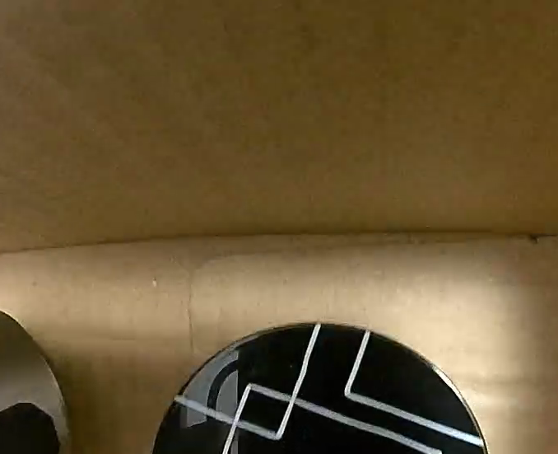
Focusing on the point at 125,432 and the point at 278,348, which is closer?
the point at 278,348

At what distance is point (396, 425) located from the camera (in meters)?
0.08

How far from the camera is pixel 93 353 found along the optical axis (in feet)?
0.57

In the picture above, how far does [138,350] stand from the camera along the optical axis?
170mm

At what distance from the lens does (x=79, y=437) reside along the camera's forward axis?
170 mm

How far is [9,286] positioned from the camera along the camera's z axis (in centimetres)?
18.7

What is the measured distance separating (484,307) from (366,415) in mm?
85

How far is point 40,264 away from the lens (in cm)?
18.5

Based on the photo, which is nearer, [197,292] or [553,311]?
[553,311]

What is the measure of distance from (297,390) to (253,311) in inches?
3.12

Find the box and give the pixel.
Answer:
(322, 104)

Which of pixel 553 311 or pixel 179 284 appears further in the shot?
pixel 179 284

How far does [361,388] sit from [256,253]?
0.292ft

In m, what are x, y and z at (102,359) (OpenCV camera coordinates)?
(-0.065, 0.046, 0.173)

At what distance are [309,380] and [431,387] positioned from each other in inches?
0.85

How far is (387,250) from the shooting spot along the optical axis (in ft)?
0.52

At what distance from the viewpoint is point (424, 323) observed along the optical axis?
5.98 inches

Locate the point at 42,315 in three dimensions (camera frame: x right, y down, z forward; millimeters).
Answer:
(-93, 31, 182)
